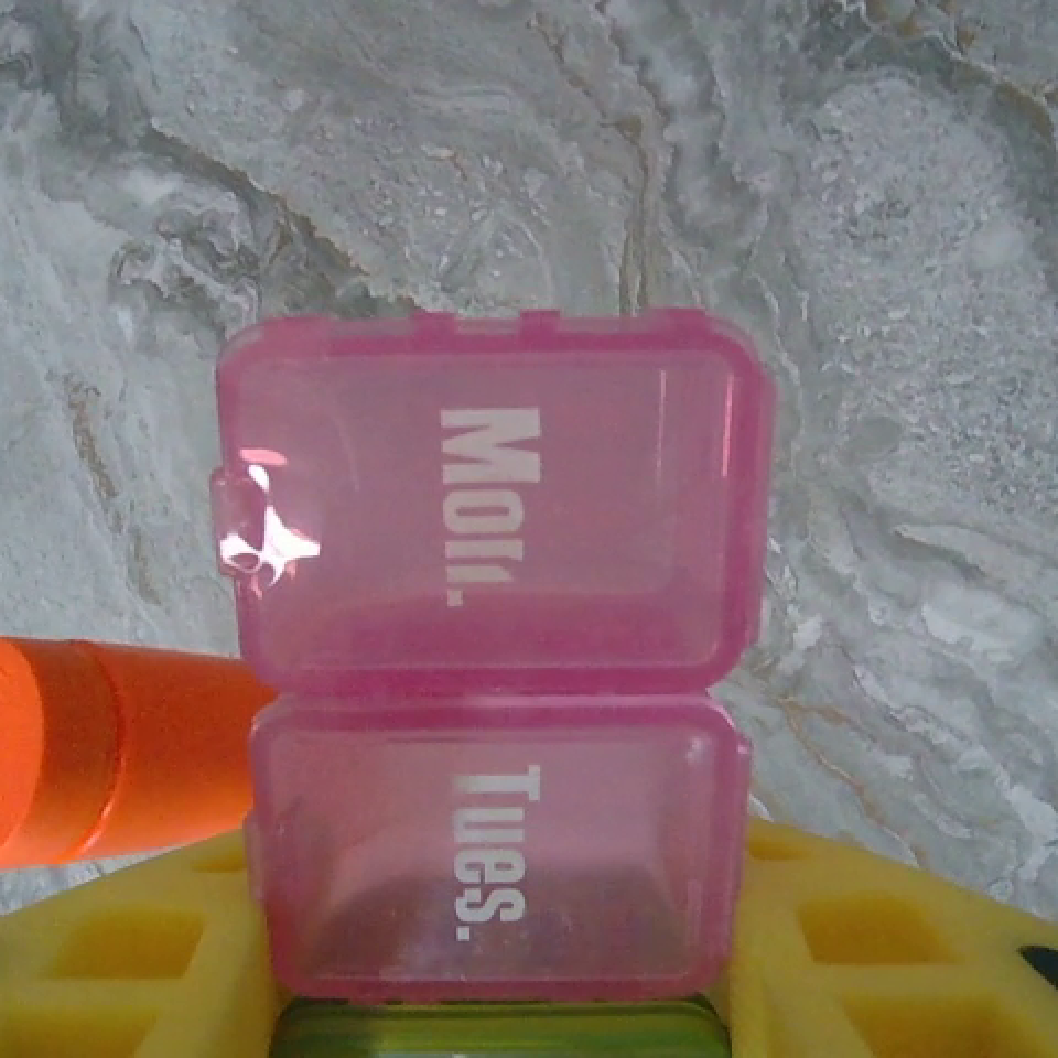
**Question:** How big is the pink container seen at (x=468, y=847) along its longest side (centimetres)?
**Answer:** 3.9 centimetres.

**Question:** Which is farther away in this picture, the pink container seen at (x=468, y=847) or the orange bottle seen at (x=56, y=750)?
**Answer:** The orange bottle.

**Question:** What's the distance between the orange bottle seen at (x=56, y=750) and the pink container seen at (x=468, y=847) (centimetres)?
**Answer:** 14.3 centimetres.

